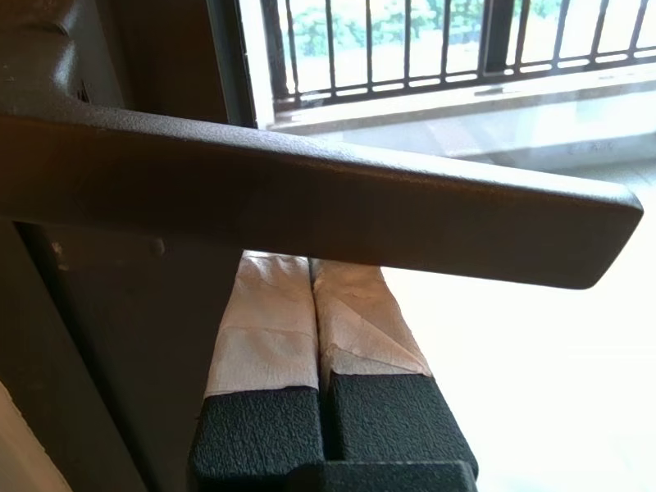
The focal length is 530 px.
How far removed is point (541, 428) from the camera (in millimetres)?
1162

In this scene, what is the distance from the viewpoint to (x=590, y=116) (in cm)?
180.9

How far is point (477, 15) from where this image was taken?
1.621 metres

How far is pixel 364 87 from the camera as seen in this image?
171.0cm

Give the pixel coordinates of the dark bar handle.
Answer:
[286,202]

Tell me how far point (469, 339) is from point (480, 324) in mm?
55

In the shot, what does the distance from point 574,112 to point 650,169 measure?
0.280 meters

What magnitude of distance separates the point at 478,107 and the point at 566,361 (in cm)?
84.2

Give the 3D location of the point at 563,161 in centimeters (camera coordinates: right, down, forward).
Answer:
(73.5, -26.8, 178.7)

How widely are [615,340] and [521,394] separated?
0.279 m

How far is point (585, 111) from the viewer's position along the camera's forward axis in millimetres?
1795

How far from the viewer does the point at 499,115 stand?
1.761m

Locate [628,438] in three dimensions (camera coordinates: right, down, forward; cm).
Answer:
(58.9, 38.1, 114.7)

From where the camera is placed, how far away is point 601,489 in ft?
3.517

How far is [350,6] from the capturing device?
60.73 inches
